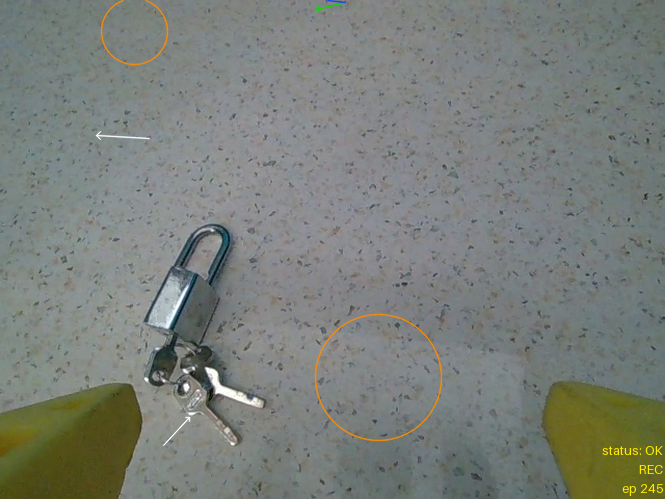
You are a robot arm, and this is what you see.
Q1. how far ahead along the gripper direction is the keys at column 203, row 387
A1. 2.4 inches

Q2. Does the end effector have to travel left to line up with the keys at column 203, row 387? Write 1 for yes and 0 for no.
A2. 1

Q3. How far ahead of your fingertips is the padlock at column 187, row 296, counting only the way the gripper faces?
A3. 2.9 inches

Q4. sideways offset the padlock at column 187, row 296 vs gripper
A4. left by 2.4 inches

